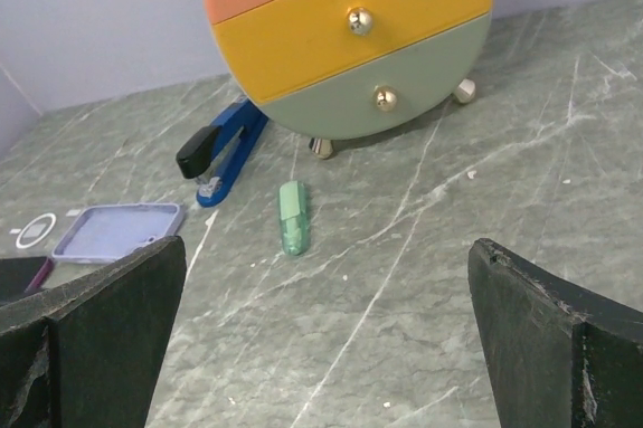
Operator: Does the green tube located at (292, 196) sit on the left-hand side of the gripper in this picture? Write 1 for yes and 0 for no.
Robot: 1
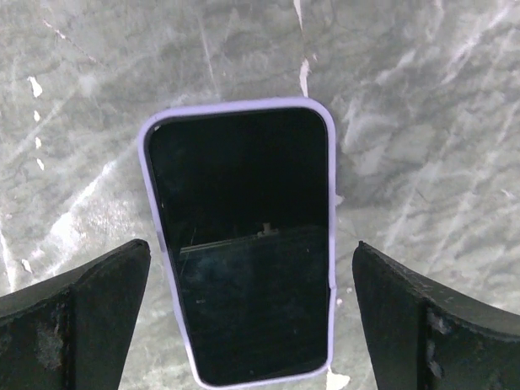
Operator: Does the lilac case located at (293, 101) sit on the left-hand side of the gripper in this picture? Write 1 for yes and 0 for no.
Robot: 0
